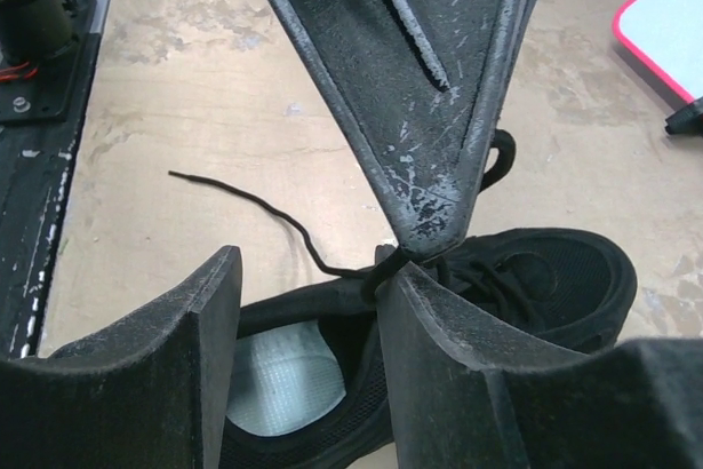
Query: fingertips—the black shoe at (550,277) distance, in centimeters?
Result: 16 cm
